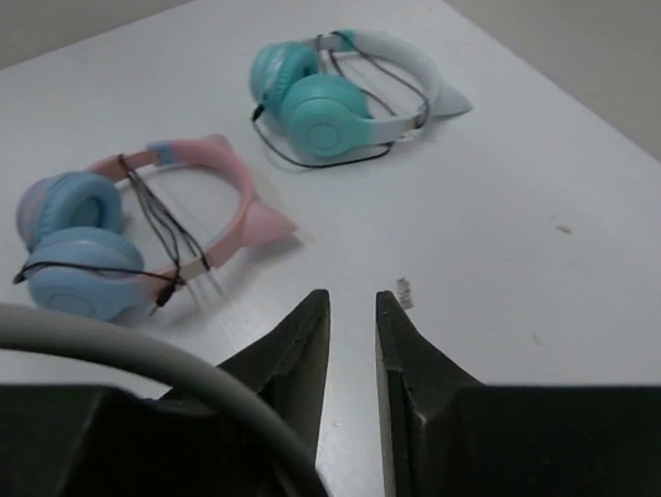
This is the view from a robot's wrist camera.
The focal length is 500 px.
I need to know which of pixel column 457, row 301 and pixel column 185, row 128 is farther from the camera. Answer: pixel column 185, row 128
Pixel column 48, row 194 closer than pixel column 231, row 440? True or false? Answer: false
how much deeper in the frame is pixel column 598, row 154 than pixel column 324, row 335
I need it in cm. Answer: approx. 37.1 centimeters
